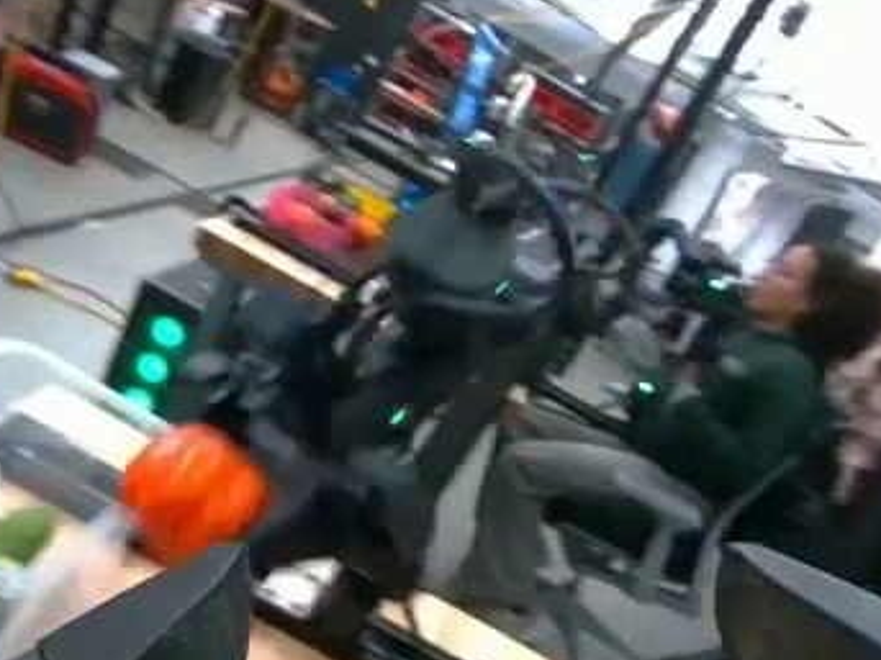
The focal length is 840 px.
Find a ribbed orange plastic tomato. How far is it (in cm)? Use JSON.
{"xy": [193, 484], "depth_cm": 43.8}
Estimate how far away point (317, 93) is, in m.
5.34
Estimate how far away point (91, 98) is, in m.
4.14
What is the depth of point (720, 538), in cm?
224.1
